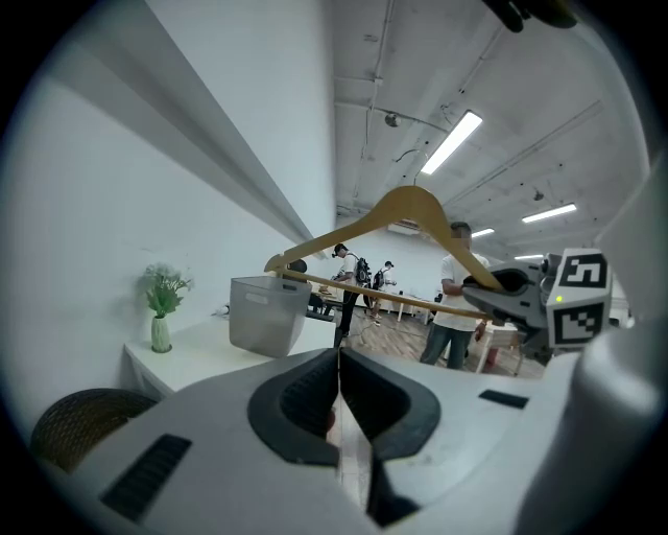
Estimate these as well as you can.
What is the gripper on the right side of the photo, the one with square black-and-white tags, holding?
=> It is holding a wooden clothes hanger.
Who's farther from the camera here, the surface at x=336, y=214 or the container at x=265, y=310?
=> The surface at x=336, y=214
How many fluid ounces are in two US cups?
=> 16 fluid ounces
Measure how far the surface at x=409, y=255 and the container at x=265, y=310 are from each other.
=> 539 cm
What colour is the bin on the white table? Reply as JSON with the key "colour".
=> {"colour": "grey"}
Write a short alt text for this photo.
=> A fisheye view of a gripper holding up a wooden hanger in a white room, with a bin and a vase of flowers on a table and people in the background.
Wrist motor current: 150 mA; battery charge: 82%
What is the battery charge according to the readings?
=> The battery charge is 82%.
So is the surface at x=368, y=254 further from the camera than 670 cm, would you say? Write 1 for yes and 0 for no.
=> 0
